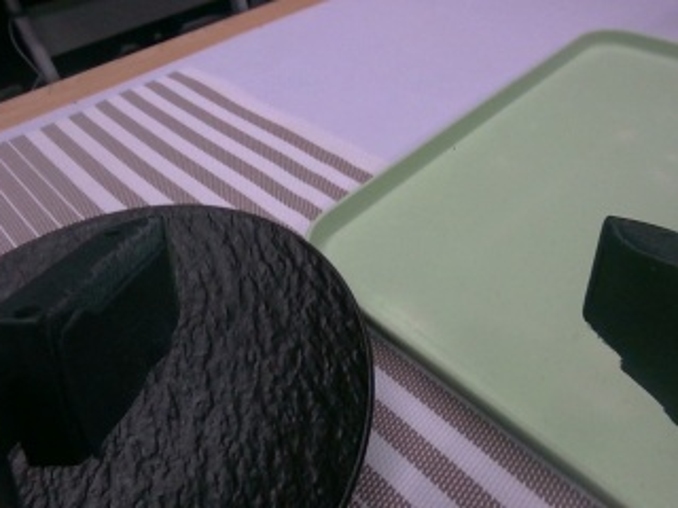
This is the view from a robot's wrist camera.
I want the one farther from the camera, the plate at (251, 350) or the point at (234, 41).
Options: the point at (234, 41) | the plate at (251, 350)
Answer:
the point at (234, 41)
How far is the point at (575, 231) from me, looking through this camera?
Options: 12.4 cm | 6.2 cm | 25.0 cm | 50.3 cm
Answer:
25.0 cm
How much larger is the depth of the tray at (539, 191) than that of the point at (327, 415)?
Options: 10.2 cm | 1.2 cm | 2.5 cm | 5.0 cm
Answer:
10.2 cm
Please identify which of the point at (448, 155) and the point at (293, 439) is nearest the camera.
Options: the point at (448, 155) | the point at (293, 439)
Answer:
the point at (293, 439)
